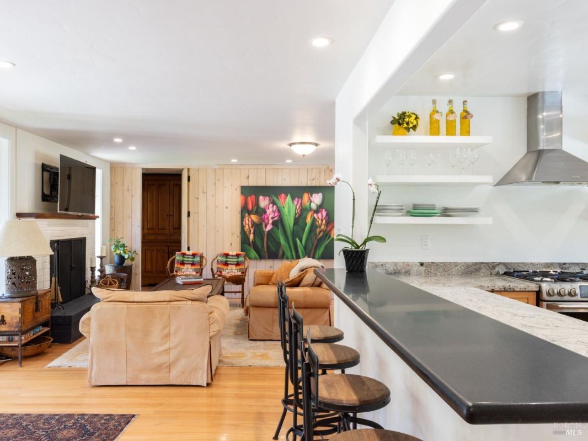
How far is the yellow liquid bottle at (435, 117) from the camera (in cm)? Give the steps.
Edges: (435, 99), (434, 136)
Physical size ≈ 29.5 cm
Apparent size = √((435 − 434)² + (136 − 99)²) = 37 px
Focal length ≈ 430 px
Distance from the camera = focal length × physical size / apparent size = 430 × 29.5 / 37 = 342.8 cm
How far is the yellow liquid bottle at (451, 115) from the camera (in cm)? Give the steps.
Edges: (451, 99), (451, 136)
Physical size ≈ 29.4 cm
Apparent size = 136 − 99 = 37 px
Distance from the camera = focal length × physical size / apparent size = 430 × 29.4 / 37 = 341.7 cm
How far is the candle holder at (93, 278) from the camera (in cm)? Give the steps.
Edges: (93, 265), (91, 287)
Physical size ≈ 32.2 cm
Apparent size = √((93 − 91)² + (287 − 265)²) = 22 px
Distance from the camera = focal length × physical size / apparent size = 430 × 32.2 / 22 = 629.4 cm
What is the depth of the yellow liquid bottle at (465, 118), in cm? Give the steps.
Edges: (467, 100), (463, 136)
Physical size ≈ 28.8 cm
Apparent size = √((467 − 463)² + (136 − 100)²) = 36 px
Distance from the camera = focal length × physical size / apparent size = 430 × 28.8 / 36 = 344.0 cm
